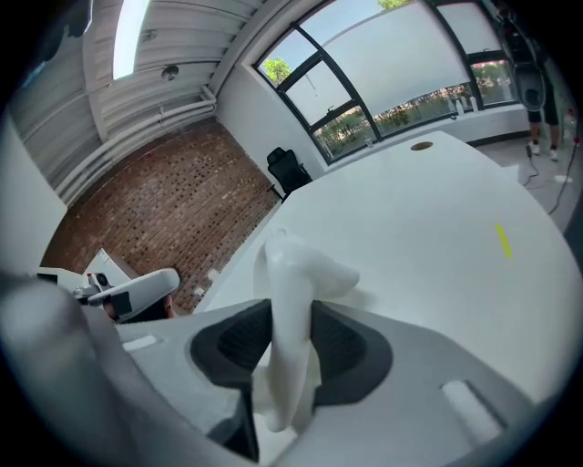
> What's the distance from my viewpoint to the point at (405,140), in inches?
48.6 inches
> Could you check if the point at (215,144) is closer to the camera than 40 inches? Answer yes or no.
no
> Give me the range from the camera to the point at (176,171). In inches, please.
58.6 inches
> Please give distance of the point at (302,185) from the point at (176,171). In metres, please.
1.913 metres
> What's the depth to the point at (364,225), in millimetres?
188 millimetres
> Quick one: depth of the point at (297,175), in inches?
80.5 inches
